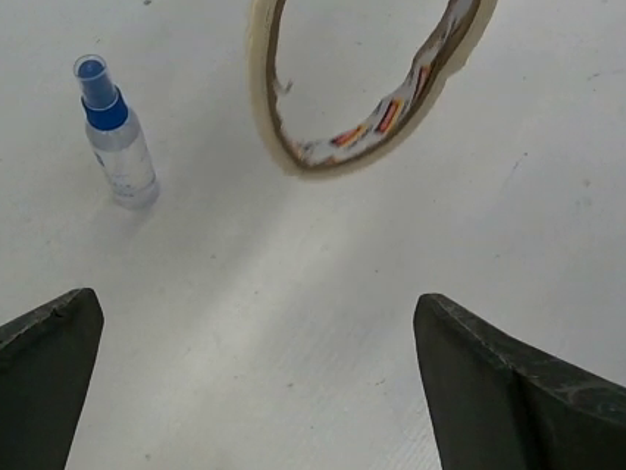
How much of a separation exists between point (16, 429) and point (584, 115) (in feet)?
1.54

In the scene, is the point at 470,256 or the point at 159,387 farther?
the point at 470,256

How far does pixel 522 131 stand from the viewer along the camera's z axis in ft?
1.49

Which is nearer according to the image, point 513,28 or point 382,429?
point 382,429

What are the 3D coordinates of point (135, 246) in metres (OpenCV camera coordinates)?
(-0.121, 0.007, 0.387)

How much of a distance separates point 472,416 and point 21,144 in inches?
15.85

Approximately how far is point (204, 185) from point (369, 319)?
14.9 centimetres

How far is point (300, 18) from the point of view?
19.05 inches

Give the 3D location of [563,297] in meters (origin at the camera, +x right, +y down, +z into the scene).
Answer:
(0.169, 0.042, 0.399)

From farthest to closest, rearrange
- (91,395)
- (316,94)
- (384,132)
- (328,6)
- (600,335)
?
(328,6), (316,94), (600,335), (91,395), (384,132)

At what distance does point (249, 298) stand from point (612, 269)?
0.828 ft

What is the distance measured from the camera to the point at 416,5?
50.1 centimetres

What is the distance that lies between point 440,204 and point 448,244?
3.1 centimetres

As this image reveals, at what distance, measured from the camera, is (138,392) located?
0.35 meters

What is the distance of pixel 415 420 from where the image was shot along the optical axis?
35.6cm

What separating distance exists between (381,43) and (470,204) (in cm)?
15.8

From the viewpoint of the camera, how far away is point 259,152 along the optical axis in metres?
0.43

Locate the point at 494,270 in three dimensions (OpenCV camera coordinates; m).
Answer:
(0.124, 0.025, 0.403)

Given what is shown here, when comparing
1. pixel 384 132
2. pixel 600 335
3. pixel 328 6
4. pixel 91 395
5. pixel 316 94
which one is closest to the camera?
pixel 384 132

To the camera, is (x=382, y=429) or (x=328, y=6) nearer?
(x=382, y=429)

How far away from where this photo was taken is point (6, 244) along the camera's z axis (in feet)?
1.24

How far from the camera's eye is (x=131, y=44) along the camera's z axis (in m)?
0.46

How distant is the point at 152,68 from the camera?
1.476ft
